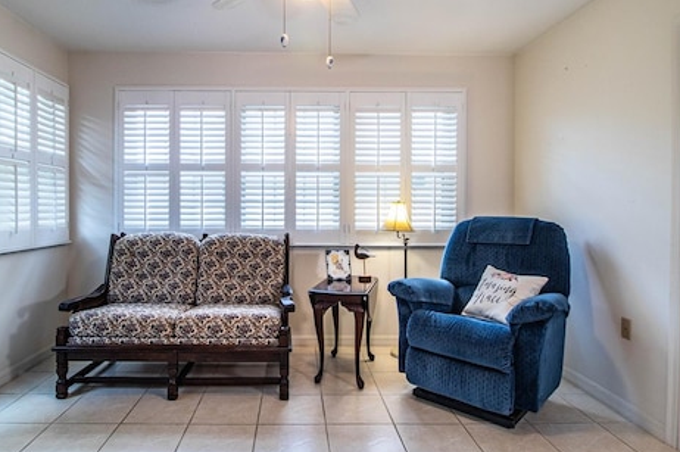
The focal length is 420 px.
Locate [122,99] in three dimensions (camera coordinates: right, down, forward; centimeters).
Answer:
(-184, -107, 339)

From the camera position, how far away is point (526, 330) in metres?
2.40

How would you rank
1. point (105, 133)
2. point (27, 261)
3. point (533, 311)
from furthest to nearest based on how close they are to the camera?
1. point (105, 133)
2. point (27, 261)
3. point (533, 311)

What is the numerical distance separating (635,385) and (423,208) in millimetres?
1787

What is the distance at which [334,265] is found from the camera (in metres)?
3.29

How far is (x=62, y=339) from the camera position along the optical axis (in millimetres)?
2501

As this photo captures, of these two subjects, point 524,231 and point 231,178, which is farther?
point 231,178

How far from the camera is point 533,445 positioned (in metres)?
2.30

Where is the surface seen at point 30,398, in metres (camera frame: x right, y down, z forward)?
(-1.94, 1.08, 2.47)

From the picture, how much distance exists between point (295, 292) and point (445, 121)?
1937 millimetres

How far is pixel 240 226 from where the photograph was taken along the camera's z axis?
3531 millimetres

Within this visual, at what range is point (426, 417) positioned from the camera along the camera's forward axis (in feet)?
8.28

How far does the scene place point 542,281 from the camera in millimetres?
2761

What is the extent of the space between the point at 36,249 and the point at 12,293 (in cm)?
36

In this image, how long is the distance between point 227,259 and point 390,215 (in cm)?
131

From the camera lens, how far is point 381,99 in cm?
363

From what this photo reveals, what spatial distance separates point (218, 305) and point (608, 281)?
2.51m

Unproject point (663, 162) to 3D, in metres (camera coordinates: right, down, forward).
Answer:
(1.65, -0.33, 2.39)

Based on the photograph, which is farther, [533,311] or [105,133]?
[105,133]

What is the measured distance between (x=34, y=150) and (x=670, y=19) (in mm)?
3954

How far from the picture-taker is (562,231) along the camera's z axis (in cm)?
286

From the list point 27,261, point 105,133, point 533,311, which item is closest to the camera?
point 533,311

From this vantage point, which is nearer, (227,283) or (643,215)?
(643,215)
